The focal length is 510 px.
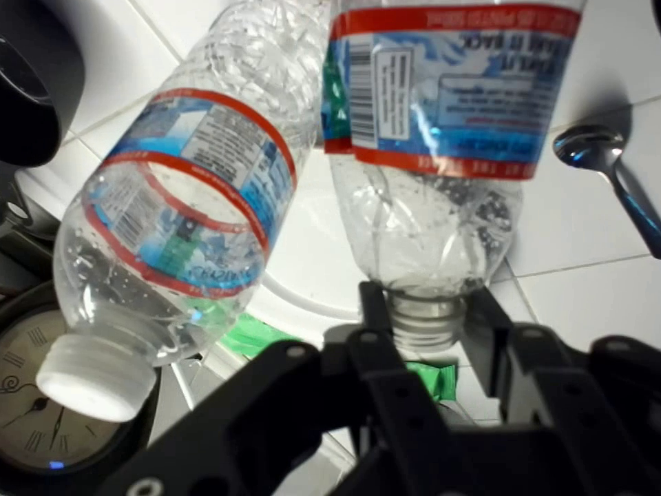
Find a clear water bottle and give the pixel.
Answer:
[449, 102]

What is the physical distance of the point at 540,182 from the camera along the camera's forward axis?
29.0 cm

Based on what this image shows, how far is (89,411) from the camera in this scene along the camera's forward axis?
14.1 cm

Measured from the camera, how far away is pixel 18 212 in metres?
0.38

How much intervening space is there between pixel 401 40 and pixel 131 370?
110mm

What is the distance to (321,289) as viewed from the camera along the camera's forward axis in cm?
41.2

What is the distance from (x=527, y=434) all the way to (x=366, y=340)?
0.04 meters

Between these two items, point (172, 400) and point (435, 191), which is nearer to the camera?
point (435, 191)

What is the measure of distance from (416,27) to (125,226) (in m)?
0.09

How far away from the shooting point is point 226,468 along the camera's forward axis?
8.5cm

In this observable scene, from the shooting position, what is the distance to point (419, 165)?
134mm

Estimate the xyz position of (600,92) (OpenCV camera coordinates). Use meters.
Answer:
(0.129, -0.074, 0.241)

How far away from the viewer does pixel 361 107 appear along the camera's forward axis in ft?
0.45

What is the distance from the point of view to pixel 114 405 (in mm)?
134

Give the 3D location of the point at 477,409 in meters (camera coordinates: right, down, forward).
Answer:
(0.151, 0.166, 0.518)

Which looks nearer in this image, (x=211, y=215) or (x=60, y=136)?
(x=211, y=215)

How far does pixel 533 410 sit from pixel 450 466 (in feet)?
0.12

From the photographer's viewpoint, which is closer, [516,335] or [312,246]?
[516,335]
